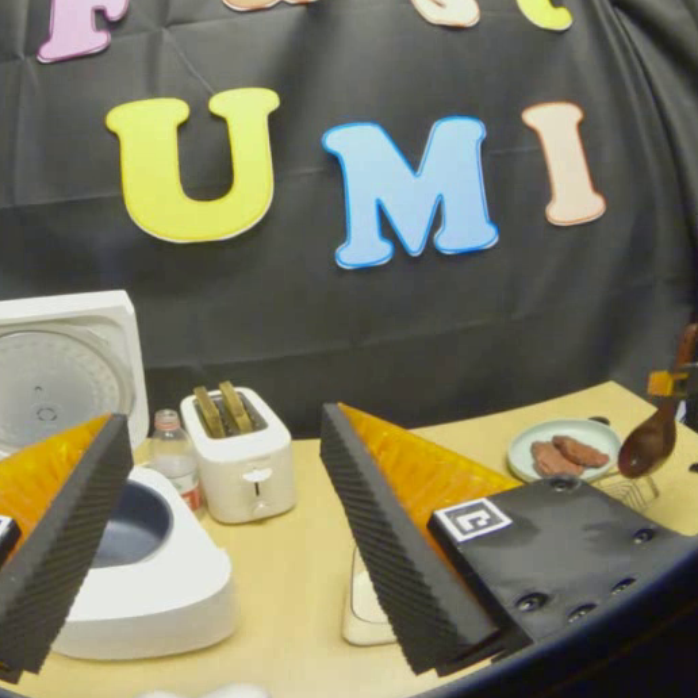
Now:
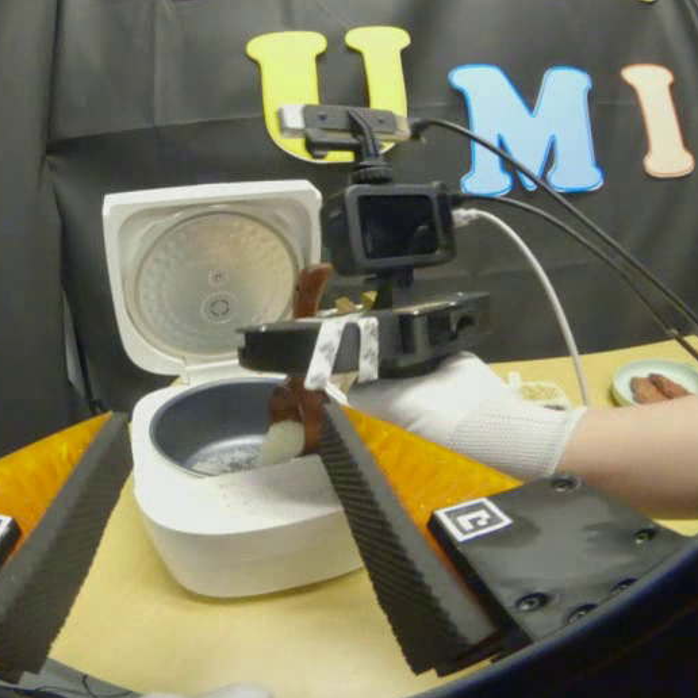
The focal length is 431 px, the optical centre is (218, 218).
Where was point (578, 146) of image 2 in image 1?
[468, 203]
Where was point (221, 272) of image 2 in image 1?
[40, 384]
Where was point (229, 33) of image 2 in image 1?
[93, 100]
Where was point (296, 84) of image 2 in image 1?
[156, 158]
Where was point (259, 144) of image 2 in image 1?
[118, 223]
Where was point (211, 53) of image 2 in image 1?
[74, 123]
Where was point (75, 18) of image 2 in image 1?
out of view
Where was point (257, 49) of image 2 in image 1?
[116, 120]
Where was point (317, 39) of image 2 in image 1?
[179, 107]
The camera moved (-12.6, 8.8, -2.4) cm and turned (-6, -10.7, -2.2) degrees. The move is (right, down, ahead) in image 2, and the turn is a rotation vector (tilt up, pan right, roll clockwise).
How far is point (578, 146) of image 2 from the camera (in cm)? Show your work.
Match in image 1: (468, 203)
Lens distortion: too large to triangulate
Estimated depth: about 66.6 cm
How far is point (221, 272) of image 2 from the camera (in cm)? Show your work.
Match in image 1: (40, 384)
Lens distortion: too large to triangulate
Estimated depth: about 49.3 cm
